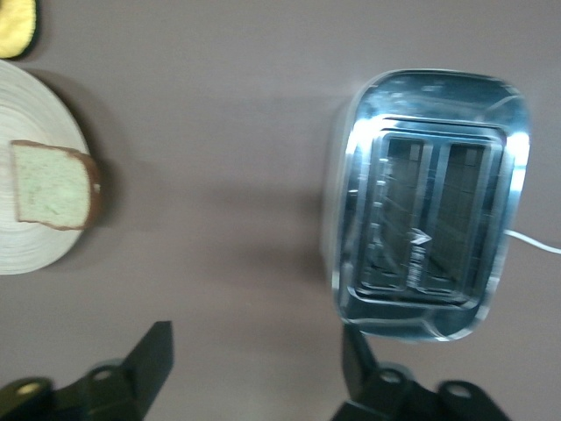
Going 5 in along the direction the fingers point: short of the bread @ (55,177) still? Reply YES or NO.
YES
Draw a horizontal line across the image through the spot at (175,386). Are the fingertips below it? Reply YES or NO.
NO
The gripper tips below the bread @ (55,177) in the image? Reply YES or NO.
YES
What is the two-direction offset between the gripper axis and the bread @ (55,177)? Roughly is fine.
Left by 29 cm, then up by 7 cm
